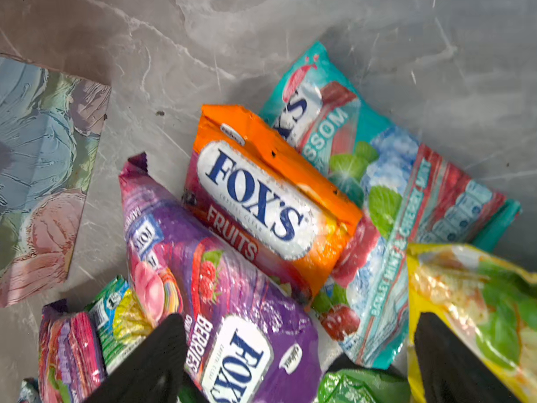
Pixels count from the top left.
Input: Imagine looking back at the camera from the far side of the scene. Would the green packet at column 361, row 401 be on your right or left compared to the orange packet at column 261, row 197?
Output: left
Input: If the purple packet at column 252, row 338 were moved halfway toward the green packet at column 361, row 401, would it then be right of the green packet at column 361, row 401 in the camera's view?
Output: no
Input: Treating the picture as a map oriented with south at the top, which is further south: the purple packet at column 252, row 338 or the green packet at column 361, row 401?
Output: the purple packet
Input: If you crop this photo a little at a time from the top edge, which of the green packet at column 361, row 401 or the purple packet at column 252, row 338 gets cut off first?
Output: the purple packet
